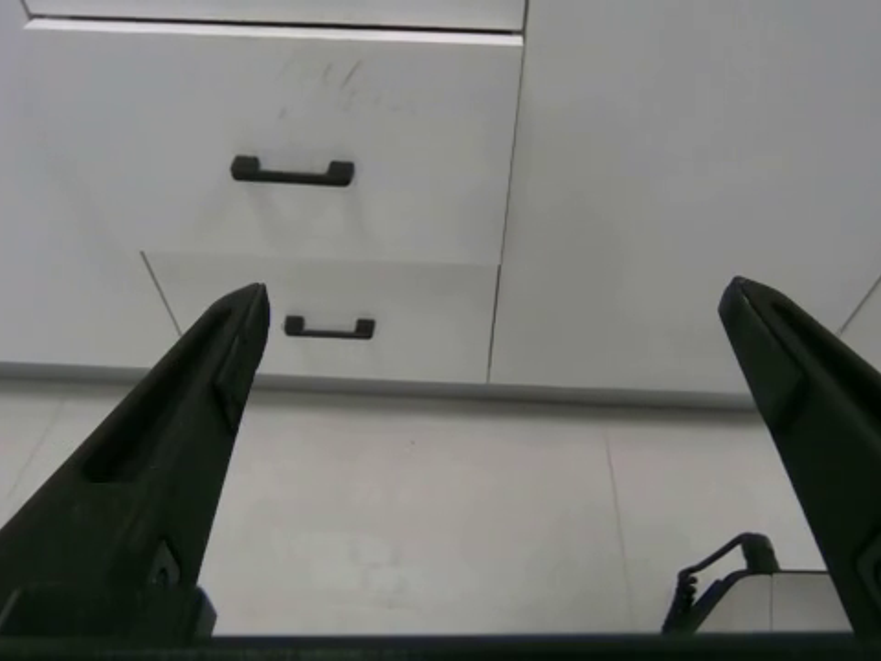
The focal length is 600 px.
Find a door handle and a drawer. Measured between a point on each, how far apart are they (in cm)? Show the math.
Door handle: pixel (248, 171), depth ≈ 49.5 cm
Drawer: pixel (162, 100), depth ≈ 47.0 cm
Gap in the image plane ≈ 7.8 cm
Depth gap = 49.5 − 47.0 = 2.5 cm
Distance = √(gap in the image plane² + depth gap²) = √(7.8² + 2.5²) = 8.2 cm
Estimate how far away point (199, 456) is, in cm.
9.2
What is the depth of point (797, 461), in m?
0.103
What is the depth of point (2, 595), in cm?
6.4
